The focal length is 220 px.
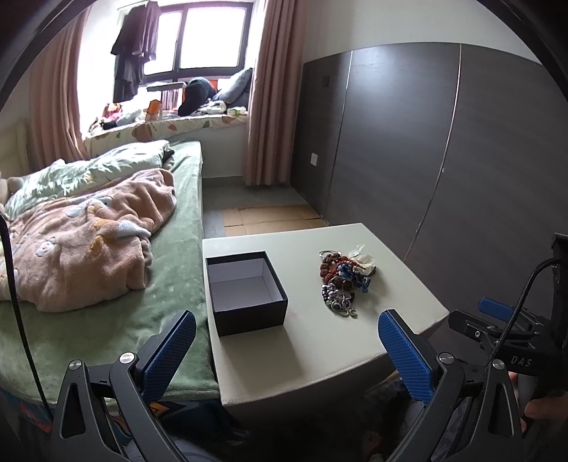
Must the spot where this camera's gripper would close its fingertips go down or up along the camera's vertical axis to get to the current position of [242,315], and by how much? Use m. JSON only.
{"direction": "down", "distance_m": 0.055}

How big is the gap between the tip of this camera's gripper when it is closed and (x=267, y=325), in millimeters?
194

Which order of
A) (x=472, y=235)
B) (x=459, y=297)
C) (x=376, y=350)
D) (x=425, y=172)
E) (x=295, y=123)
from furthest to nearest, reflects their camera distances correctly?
(x=295, y=123) > (x=425, y=172) > (x=459, y=297) > (x=472, y=235) > (x=376, y=350)

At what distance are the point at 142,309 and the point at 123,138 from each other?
1.74 metres

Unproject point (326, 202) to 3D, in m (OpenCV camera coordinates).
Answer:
(0.275, -0.307, 1.453)

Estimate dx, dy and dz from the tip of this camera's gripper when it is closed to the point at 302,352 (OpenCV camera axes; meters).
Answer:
(0.023, 0.113, 0.150)

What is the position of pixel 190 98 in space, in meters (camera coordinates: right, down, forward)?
(-0.853, -1.329, 1.489)

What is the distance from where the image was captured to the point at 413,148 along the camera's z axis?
712mm

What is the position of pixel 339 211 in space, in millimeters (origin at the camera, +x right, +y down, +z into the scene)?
(330, -221, 1312)

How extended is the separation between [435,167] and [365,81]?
24.60 inches

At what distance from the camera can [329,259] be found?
0.44m

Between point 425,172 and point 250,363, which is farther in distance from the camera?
point 425,172

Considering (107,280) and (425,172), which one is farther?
(425,172)

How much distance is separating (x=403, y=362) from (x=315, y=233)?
0.47 meters

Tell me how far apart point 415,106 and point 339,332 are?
2.921 feet

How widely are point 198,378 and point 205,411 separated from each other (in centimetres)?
4.9

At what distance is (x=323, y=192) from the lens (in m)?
1.47

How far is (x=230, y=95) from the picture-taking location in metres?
1.56

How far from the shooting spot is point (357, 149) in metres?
1.05

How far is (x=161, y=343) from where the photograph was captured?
7.5 cm

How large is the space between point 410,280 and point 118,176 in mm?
1029

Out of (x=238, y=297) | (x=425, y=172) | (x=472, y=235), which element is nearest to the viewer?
(x=238, y=297)

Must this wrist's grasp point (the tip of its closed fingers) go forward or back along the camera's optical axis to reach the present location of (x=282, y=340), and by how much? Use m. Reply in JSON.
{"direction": "forward", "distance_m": 0.166}

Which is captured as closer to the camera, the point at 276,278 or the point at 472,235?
the point at 276,278

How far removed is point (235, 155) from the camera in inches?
67.94

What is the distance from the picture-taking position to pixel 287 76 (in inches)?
52.53

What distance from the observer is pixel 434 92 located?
0.52 m
